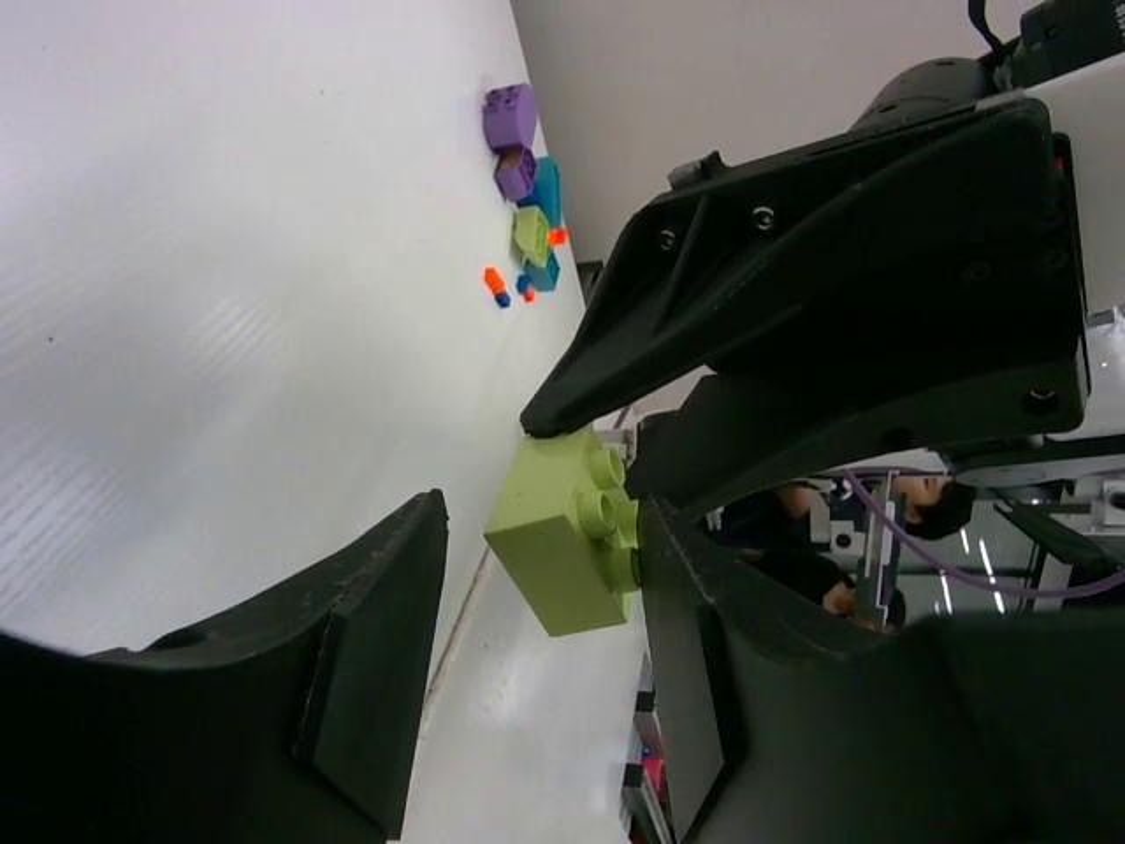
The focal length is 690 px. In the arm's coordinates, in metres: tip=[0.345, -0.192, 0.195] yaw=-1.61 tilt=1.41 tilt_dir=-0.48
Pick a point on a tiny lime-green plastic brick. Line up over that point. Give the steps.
Tiny lime-green plastic brick: at (559, 531)
Spot straight below the gripper: (538, 508)
Offset right in the picture ≈ -0.010 m (measured in the arm's xy plane; from this camera angle, the point appears right of the landing spot)
Offset up in the picture ≈ -0.005 m
Picture right, in the arm's axes = (cos(yaw), sin(yaw)) = (cos(-1.61), sin(-1.61)) = (-0.039, -0.999)
Picture up, in the arm's axes = (-sin(yaw), cos(yaw)) = (0.999, -0.039)
Move = offset right × picture right + offset up × picture up = -0.010 × (-0.039, -0.999) + (-0.005) × (0.999, -0.039) = (-0.005, 0.010) m
Goal = tip + move = (0.345, -0.192) + (-0.005, 0.010) = (0.340, -0.182) m
Length of the move = √((-0.005)² + 0.010²) = 0.011 m
Lined up before the move (within 0.02 m)? 0.011 < 0.02, so yes
